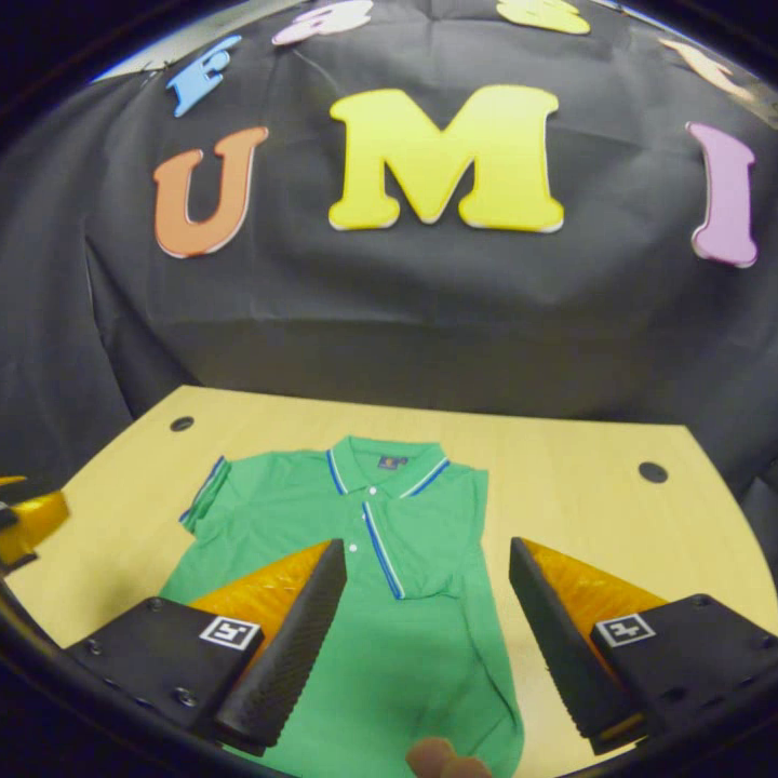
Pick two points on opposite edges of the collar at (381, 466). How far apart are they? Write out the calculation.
Real size ~ 16.7 cm
Edge pixels: (328, 463), (442, 470)
Size in the image = sqrt((442 - 328)**2 + (470 - 463)**2) = 114 px
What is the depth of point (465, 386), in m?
0.592
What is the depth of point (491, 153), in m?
0.375
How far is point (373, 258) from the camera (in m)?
0.486
